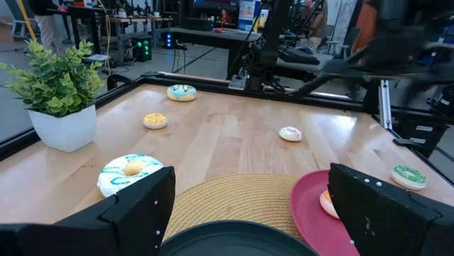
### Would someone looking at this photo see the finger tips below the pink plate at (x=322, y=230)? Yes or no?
no

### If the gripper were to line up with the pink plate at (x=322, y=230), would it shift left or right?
right

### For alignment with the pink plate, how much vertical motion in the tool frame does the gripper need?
down: 155 millimetres

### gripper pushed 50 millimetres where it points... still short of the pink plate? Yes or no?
yes

